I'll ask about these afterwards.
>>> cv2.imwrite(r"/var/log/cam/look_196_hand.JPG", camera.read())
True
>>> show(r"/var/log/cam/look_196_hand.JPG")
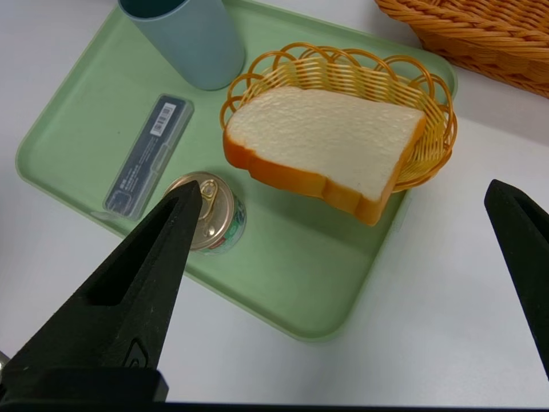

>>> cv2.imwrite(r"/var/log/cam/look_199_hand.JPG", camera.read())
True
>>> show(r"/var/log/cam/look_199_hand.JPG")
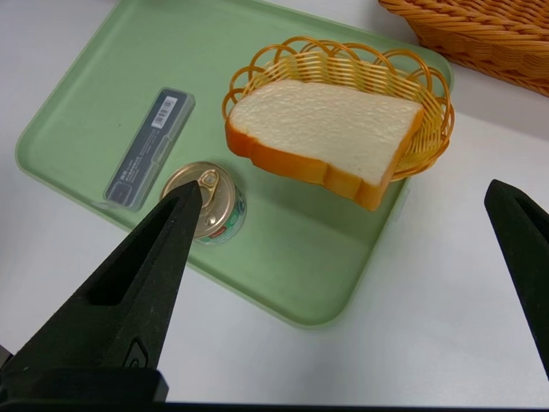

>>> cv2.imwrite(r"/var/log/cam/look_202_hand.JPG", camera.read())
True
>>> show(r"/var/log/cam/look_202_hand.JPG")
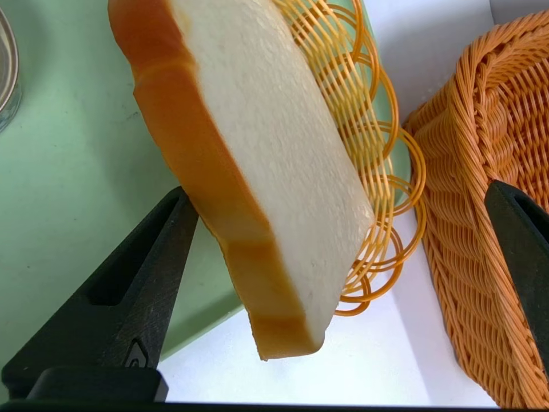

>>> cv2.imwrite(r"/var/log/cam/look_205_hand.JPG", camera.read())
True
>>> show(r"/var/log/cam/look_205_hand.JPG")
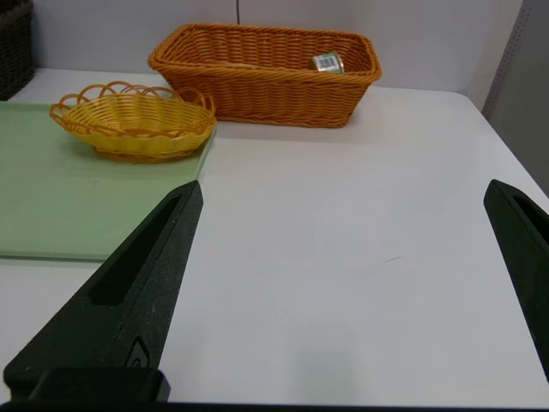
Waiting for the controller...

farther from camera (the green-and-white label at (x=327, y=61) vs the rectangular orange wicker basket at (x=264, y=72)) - The green-and-white label
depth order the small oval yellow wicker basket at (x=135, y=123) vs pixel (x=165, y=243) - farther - The small oval yellow wicker basket at (x=135, y=123)
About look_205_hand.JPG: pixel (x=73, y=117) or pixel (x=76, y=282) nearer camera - Pixel (x=76, y=282)
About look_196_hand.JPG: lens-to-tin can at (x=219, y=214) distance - 30.0 centimetres
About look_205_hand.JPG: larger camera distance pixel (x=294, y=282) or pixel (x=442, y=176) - Pixel (x=442, y=176)
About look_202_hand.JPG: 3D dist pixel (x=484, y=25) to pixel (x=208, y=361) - 34.5 centimetres
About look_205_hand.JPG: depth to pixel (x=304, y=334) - 27.2 centimetres
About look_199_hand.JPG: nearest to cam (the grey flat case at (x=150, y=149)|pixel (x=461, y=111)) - Pixel (x=461, y=111)
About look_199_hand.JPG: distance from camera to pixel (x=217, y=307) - 31.4 centimetres
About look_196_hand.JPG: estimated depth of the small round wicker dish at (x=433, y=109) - 26.9 centimetres
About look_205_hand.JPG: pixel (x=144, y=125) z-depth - 48.0 centimetres
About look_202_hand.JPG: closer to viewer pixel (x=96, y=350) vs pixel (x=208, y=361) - Pixel (x=96, y=350)
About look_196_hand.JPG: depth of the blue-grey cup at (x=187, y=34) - 29.9 centimetres
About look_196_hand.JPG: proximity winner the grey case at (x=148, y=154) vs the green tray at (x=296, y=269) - The green tray
